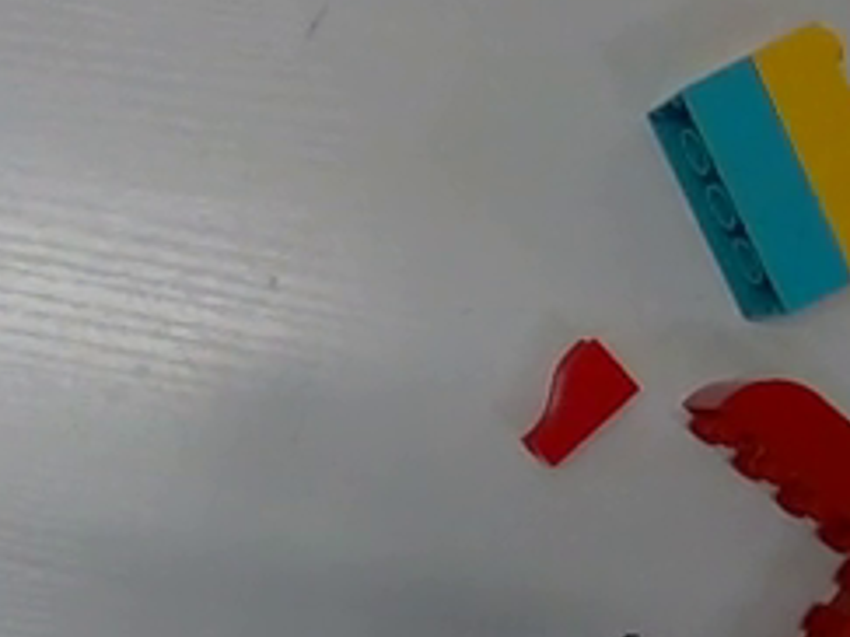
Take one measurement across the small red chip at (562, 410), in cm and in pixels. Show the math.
True size ≈ 3.3 cm
Opposite edges: (525, 448), (614, 359)
Size in the image = √((614 − 525)² + (448 − 359)²) = 126 px
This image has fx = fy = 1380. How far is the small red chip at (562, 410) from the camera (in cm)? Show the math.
Distance from the camera = focal length × true size / size in the image = 1380 × 3.3 / 126 = 36.1 cm
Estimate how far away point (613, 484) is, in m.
0.38
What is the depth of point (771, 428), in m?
0.35
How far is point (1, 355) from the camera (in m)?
0.38
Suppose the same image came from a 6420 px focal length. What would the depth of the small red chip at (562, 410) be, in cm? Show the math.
Distance from the camera = focal length × true size / size in the image = 6420 × 3.3 / 126 = 168.1 cm
